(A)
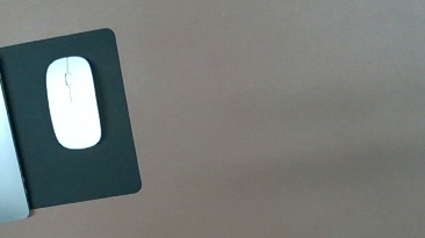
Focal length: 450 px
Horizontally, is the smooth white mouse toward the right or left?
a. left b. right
a.
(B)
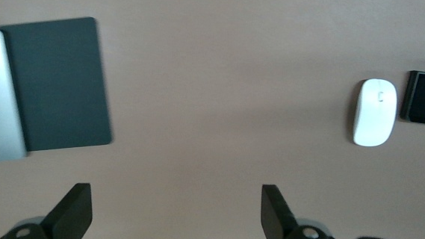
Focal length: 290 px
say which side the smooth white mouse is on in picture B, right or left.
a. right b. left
a.
